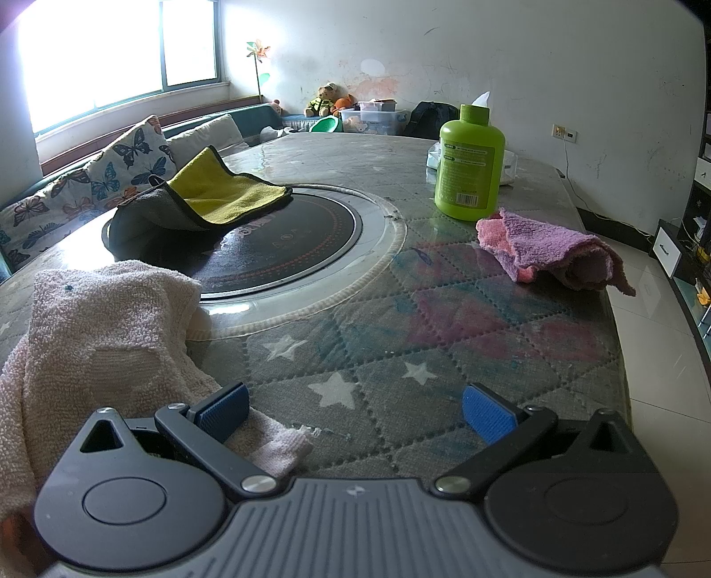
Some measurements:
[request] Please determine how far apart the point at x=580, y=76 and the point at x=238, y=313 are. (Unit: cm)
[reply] 254.4 cm
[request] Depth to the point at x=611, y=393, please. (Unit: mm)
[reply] 151 mm
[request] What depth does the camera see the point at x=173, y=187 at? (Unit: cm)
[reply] 39.1 cm
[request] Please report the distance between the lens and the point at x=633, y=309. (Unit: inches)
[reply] 51.8 in
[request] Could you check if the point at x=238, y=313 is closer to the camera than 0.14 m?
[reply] no
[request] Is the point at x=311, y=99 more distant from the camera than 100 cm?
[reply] yes
